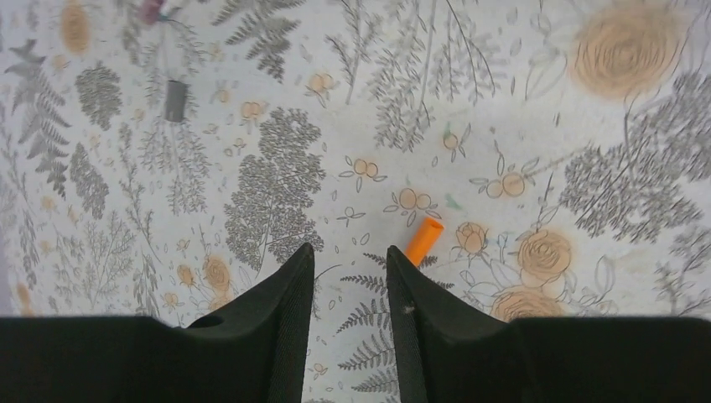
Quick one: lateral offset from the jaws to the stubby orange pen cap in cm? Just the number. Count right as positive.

+5

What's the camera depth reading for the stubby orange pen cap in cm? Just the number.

22

